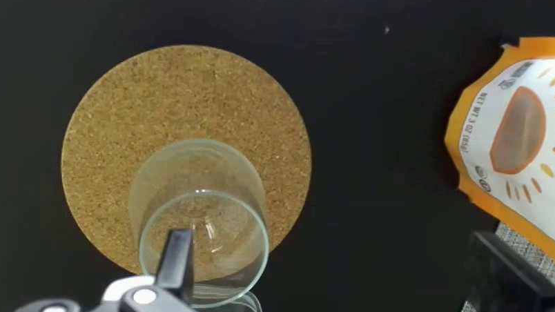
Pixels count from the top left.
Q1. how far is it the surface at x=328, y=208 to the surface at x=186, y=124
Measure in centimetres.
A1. Roughly 13.2 cm.

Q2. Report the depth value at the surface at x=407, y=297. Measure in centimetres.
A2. Roughly 44.5 cm.

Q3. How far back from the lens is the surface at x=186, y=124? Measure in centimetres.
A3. Roughly 35.9 cm.

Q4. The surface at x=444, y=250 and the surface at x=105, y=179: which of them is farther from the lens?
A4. The surface at x=444, y=250.

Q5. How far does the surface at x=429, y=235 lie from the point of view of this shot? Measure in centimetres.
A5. Roughly 43.2 cm.

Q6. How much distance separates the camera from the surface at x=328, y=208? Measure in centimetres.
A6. Roughly 40.7 cm.

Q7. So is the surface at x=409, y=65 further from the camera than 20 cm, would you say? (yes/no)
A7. Yes.

